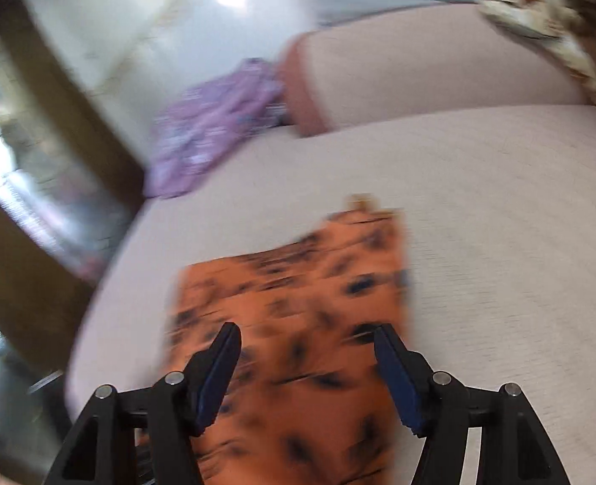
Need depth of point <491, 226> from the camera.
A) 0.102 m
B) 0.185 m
B
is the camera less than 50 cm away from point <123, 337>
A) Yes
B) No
A
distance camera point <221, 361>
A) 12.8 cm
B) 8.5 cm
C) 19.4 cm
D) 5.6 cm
B
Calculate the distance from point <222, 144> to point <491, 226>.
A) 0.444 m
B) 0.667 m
A
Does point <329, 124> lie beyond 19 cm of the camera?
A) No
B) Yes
B
